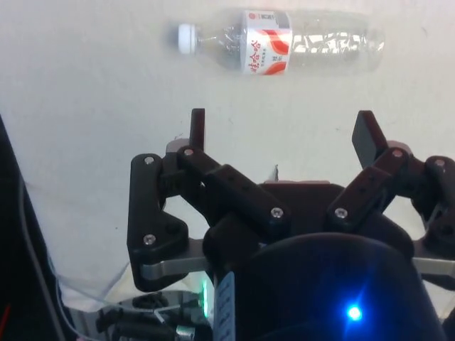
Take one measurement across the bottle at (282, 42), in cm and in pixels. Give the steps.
Actual size ~ 22.5 cm
Edge pixels: (178, 42), (383, 42)
Size in the image = 383 - 178 = 205 px
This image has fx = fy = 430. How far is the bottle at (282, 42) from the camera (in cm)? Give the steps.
Depth = focal length * actual size / size in the image = 430 * 22.5 / 205 = 47.2 cm
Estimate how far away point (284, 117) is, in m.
0.59
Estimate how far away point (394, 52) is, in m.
0.54
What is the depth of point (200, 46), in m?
0.48
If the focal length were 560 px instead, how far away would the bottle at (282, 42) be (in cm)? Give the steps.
Depth = focal length * actual size / size in the image = 560 * 22.5 / 205 = 61.5 cm
